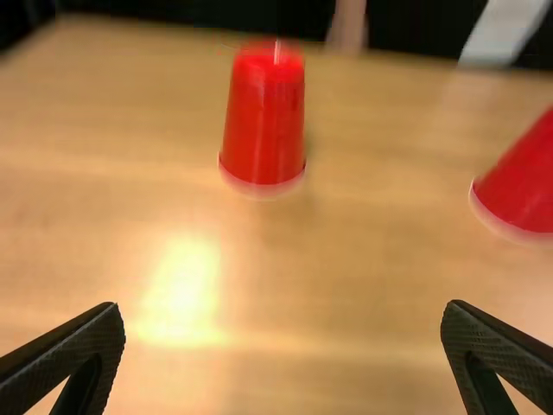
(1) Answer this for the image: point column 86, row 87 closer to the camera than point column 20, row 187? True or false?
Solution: false
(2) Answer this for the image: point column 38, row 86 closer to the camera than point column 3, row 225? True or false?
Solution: false
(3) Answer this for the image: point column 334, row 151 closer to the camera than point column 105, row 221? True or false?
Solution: false
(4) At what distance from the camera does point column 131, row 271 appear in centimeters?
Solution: roughly 27.1 centimetres
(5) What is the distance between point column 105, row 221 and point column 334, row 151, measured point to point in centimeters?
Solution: roughly 25.7 centimetres
